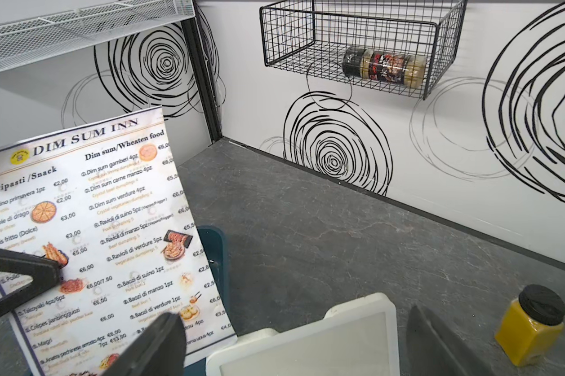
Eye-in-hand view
Question: How much space is there between your fingertips and the menu at column 77, row 195, in cm? Reply in plain English.
Answer: Something like 20.2cm.

